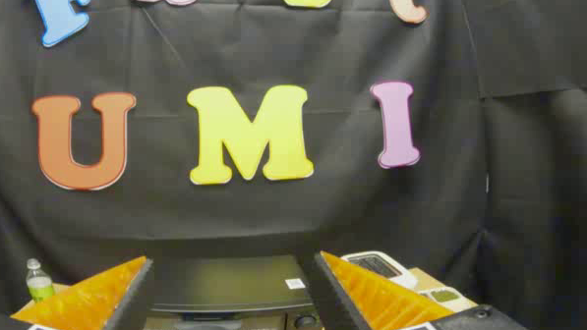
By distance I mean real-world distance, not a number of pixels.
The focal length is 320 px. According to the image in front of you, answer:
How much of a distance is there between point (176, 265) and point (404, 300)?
0.595m

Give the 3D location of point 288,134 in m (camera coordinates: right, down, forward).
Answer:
(-0.013, -0.101, 0.918)

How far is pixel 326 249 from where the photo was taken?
92.0cm

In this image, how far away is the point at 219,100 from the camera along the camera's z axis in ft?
2.876

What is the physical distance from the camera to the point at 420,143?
3.375ft

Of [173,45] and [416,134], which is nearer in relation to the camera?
[173,45]

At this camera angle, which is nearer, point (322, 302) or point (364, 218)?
point (322, 302)

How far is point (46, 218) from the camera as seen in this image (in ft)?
2.262

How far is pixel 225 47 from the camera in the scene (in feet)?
2.923

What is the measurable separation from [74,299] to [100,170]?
79.1cm

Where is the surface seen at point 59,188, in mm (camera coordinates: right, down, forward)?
(-629, 86, 709)

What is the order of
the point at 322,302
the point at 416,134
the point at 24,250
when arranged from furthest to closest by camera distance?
the point at 416,134
the point at 24,250
the point at 322,302

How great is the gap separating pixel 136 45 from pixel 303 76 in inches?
20.50

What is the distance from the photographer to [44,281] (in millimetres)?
472

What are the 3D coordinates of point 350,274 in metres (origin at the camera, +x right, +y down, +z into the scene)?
(0.027, 0.055, 0.133)

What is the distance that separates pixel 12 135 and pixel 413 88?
50.34 inches

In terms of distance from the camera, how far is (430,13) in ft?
3.498

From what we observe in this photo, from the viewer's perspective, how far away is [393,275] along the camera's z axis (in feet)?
2.006

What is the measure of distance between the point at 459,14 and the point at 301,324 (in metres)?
1.371

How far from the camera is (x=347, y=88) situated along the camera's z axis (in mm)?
978

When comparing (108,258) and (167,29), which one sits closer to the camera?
(108,258)

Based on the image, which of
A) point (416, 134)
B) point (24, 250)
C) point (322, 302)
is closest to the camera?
point (322, 302)

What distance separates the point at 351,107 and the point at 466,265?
0.861m
